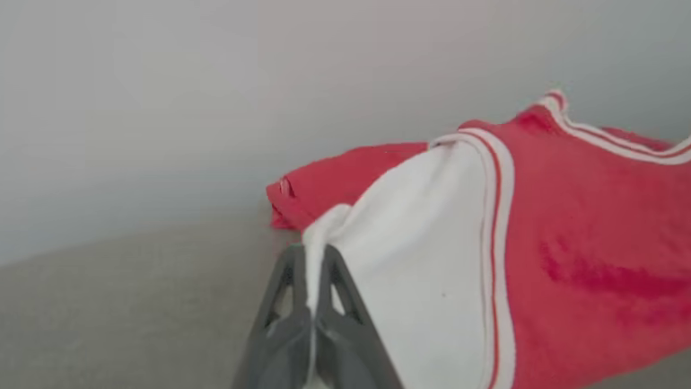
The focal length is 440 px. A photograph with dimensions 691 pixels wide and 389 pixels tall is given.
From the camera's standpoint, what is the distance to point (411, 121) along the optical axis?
0.453 metres

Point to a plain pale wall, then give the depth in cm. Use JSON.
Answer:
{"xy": [99, 14], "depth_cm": 29.8}

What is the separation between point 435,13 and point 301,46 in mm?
117

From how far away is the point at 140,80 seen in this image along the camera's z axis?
340 millimetres

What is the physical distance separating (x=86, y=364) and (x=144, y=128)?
0.199 m

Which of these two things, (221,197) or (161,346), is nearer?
(161,346)

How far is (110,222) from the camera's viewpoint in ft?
1.425

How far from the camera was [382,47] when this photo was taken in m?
0.384

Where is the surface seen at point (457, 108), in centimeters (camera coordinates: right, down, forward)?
(11.3, -8.8, 45.8)

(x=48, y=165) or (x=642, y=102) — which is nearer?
(x=48, y=165)

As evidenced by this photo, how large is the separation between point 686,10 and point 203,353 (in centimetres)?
54.7

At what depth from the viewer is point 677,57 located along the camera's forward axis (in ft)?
1.629

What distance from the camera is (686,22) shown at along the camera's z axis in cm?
46.3

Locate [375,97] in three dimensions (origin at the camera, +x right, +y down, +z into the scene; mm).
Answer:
(28, -92, 419)

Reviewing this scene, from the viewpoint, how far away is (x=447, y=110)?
1.503ft

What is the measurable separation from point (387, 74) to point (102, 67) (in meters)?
0.238

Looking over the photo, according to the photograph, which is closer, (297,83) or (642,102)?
(297,83)

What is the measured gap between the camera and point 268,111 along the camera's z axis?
39.6cm
